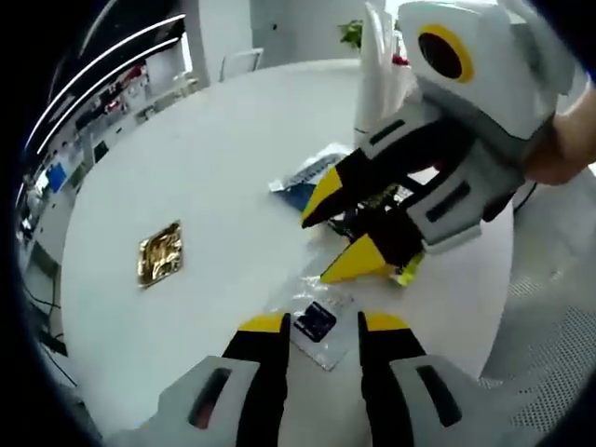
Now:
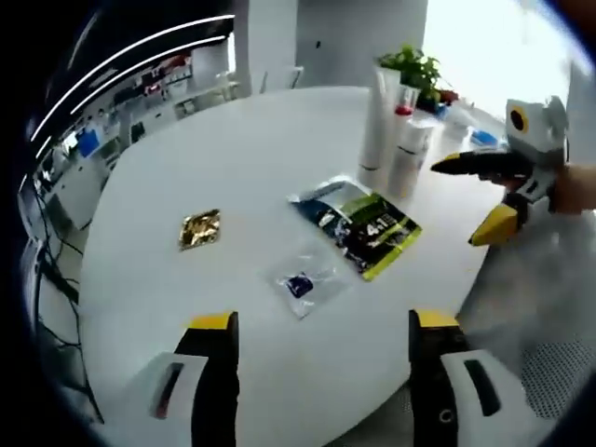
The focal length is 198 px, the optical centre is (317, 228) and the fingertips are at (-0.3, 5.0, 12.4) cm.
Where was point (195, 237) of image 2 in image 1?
[155, 268]
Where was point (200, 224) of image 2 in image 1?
[158, 247]
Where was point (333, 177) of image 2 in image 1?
[323, 150]
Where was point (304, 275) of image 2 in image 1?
[318, 306]
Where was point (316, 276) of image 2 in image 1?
[333, 306]
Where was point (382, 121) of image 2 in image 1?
[379, 74]
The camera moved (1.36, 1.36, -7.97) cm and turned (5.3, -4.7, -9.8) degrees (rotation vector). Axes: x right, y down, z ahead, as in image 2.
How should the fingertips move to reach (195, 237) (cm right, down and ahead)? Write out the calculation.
In image 1: (155, 268)
Lens distortion: too large to triangulate
Depth ≈ 23.6 cm
Right of the camera ≈ -17.1 cm
Down from the camera ≈ 1.3 cm
From the fingertips = (right, down, depth) - fingertips = (-17.1, 1.3, 23.6) - (-0.3, 5.0, 12.4) = (-16.8, -3.7, 11.2) cm
Between the fingers? no
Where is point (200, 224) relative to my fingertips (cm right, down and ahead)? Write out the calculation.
In image 1: (158, 247)
Lens distortion: too large to triangulate
Depth ≈ 25.2 cm
Right of the camera ≈ -17.2 cm
Down from the camera ≈ -0.7 cm
From the fingertips = (right, down, depth) - fingertips = (-17.2, -0.7, 25.2) - (-0.3, 5.0, 12.4) = (-16.9, -5.7, 12.8) cm
Between the fingers? no
